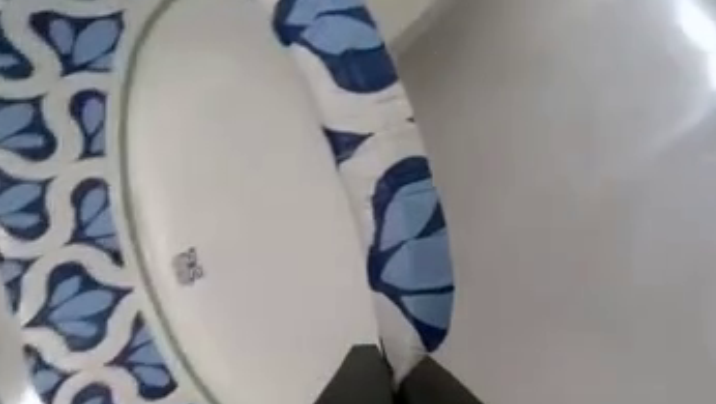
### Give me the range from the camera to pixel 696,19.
approximately 258mm

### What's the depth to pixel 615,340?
approximately 260mm

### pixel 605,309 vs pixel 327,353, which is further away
pixel 605,309

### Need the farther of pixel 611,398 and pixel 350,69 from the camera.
pixel 611,398

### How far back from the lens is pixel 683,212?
approximately 255mm

